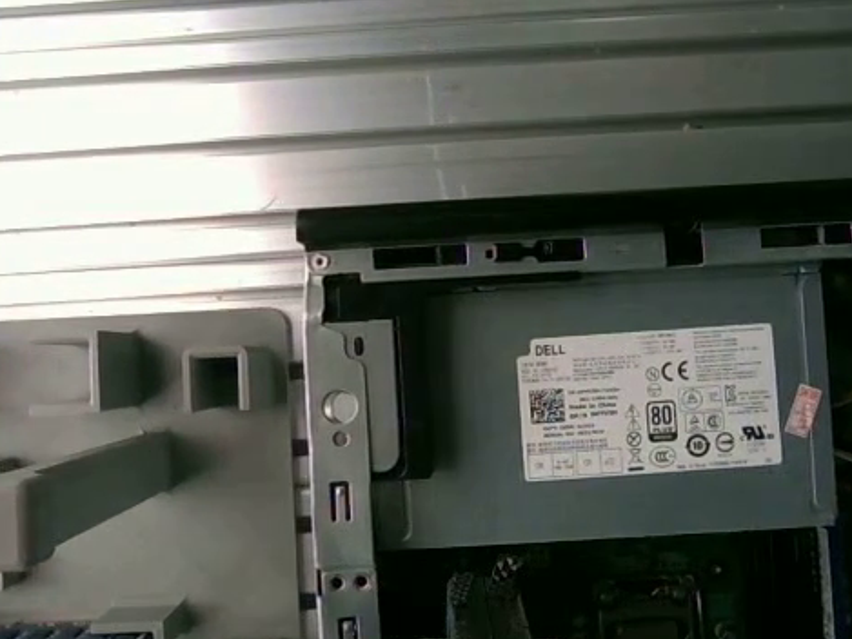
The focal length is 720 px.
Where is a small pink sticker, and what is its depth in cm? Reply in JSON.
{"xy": [807, 402], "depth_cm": 21.5}
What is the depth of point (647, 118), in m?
0.373
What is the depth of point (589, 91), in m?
0.374
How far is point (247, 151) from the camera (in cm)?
37.6
